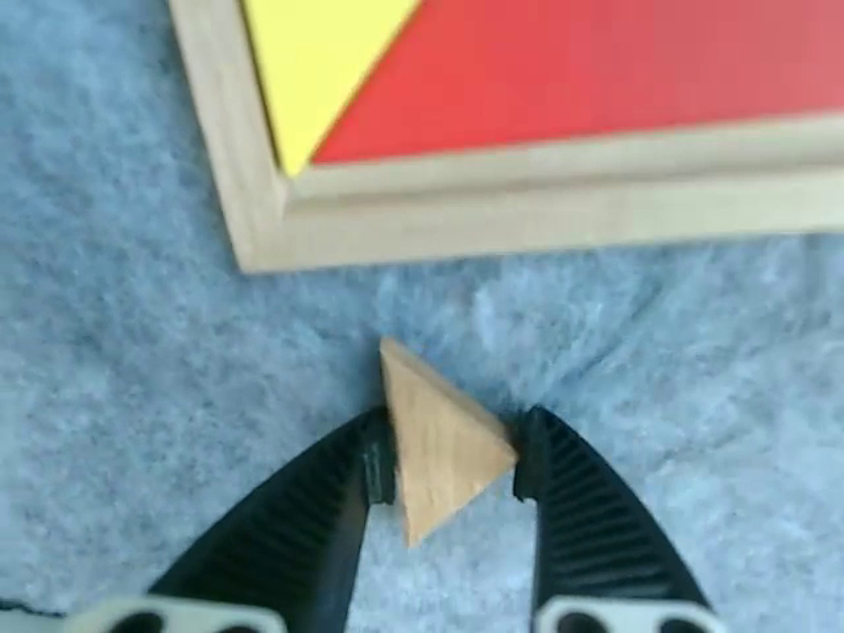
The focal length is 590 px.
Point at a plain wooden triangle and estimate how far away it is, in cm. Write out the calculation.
Pixel: (455, 449)
Edge pixels: (397, 441), (503, 426)
Size in the image = √((503 - 397)² + (441 - 426)²) = 107 px
Physical size ≈ 2.0 cm
Distance from the camera = focal length × physical size / size in the image = 590 × 2.0 / 107 = 11.0 cm
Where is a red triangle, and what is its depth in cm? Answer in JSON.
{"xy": [479, 73], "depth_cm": 7.9}
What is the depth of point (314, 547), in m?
0.085
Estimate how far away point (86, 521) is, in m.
0.135
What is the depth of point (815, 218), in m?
0.087
